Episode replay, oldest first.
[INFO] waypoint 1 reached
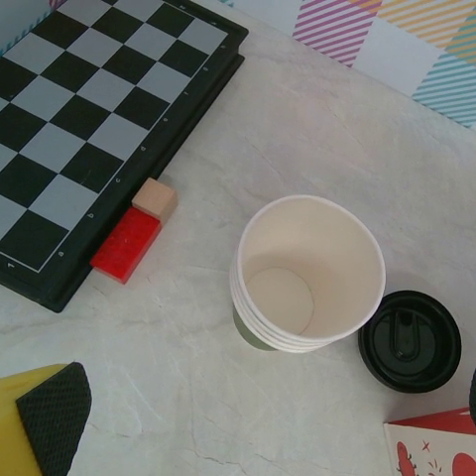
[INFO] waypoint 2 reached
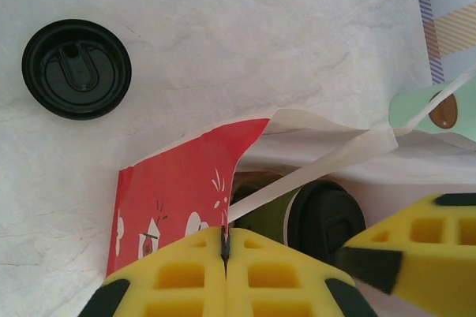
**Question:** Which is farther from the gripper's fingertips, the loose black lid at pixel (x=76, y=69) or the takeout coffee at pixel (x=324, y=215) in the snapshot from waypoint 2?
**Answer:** The loose black lid.

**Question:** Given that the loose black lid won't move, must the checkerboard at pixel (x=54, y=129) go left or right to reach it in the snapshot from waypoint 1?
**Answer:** Right.

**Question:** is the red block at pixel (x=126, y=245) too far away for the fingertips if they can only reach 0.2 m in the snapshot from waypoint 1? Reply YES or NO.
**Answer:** YES.

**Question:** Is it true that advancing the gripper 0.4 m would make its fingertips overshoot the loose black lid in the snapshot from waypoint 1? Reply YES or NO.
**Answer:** YES.

